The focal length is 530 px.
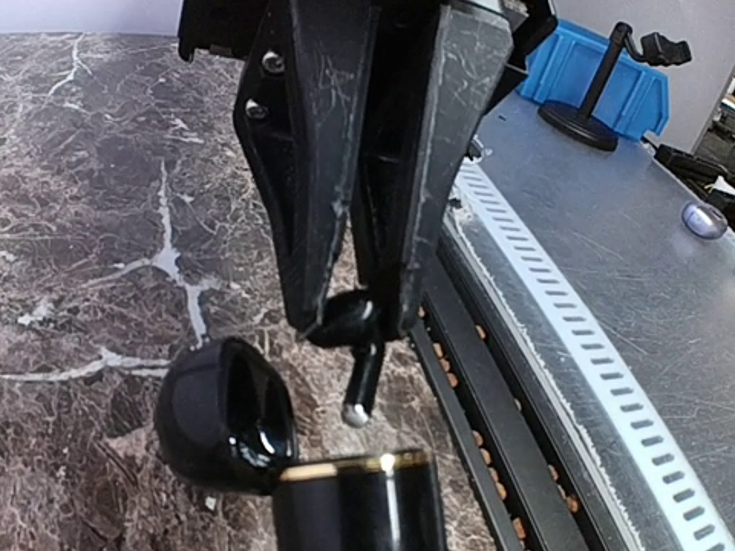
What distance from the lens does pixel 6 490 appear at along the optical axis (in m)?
0.135

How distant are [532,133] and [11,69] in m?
0.532

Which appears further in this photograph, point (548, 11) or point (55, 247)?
point (55, 247)

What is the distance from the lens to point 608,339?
0.937ft

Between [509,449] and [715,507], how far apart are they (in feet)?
0.391

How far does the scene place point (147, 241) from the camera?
0.251 metres

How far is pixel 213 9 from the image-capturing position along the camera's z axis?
4.95 inches

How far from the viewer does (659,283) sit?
361 millimetres

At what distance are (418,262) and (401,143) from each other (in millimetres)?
28

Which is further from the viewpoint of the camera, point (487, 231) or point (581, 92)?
point (581, 92)

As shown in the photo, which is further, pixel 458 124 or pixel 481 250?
pixel 481 250

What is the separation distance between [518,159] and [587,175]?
0.086 meters

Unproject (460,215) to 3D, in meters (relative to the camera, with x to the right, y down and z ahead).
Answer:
(0.062, -0.040, 0.346)

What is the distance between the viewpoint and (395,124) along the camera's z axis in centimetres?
12.1

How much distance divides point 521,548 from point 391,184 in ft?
0.472

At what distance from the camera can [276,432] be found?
3.02 inches

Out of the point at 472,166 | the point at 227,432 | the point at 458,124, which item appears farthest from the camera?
the point at 472,166

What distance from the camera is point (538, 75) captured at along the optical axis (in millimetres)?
641

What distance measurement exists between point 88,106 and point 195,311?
23.8cm

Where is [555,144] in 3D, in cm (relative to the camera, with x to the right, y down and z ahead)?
(20.6, -14.6, 54.5)

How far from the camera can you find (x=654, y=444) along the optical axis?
0.228 meters

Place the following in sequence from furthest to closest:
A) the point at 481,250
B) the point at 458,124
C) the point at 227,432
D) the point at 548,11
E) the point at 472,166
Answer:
the point at 472,166 → the point at 481,250 → the point at 548,11 → the point at 458,124 → the point at 227,432

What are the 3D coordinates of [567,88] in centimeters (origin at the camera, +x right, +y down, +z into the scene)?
(26.9, -25.5, 64.7)
